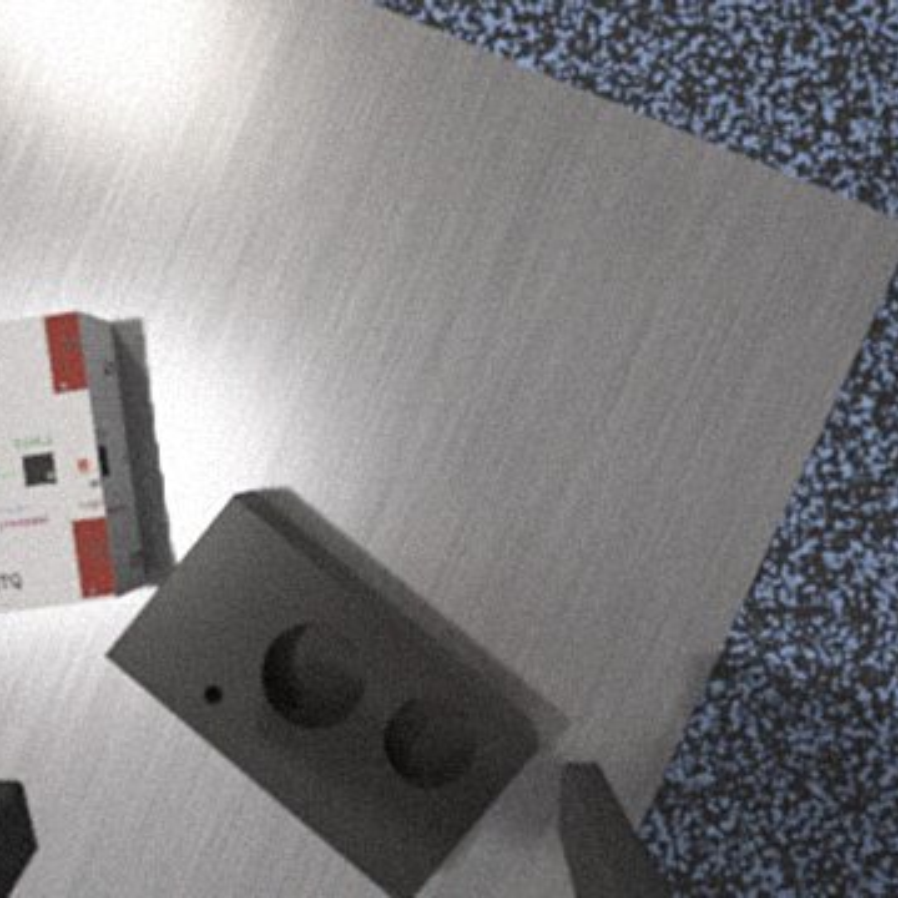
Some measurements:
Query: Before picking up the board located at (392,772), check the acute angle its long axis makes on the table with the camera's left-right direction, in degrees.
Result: 39 degrees
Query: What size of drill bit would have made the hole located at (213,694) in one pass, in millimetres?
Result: 5 millimetres
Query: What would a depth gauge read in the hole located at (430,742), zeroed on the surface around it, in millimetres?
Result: 8 millimetres
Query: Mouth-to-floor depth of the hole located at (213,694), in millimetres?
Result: 5 millimetres
